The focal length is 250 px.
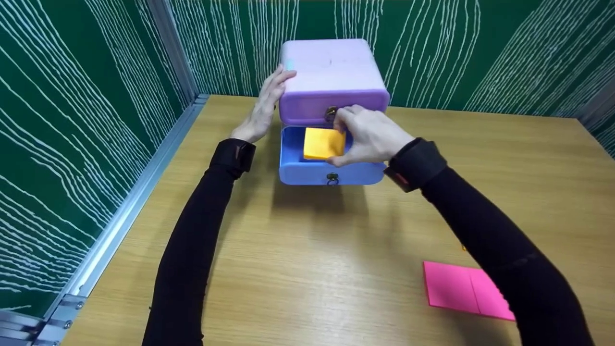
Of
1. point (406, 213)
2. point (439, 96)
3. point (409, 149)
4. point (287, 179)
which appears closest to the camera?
point (409, 149)

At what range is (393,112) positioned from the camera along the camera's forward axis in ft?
2.40

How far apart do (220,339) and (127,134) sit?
1.677ft

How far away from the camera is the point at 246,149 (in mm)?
460

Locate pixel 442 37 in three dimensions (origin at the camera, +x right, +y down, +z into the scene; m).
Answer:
(0.366, -0.342, 0.631)

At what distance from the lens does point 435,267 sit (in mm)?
461

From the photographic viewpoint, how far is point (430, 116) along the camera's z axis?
70.5 centimetres

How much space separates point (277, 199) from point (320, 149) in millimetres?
168

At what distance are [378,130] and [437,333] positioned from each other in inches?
12.91

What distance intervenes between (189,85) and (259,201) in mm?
519

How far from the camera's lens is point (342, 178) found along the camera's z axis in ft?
1.59

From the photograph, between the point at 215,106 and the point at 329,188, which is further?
the point at 215,106

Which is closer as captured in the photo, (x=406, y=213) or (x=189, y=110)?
(x=406, y=213)

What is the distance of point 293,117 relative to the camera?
1.570 feet

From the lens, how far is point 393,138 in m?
0.38

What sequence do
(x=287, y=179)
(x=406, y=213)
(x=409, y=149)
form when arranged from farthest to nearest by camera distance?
(x=406, y=213), (x=287, y=179), (x=409, y=149)

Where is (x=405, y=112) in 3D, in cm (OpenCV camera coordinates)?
(31.6, -17.9, 72.6)

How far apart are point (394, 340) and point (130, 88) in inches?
29.88

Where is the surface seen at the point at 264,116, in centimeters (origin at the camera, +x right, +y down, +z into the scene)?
(-5.4, -10.2, 43.9)

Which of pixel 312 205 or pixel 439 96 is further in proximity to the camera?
pixel 439 96

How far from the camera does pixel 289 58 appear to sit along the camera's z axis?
50.9 centimetres

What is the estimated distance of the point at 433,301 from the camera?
42.6 cm

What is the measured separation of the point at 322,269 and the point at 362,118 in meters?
0.27
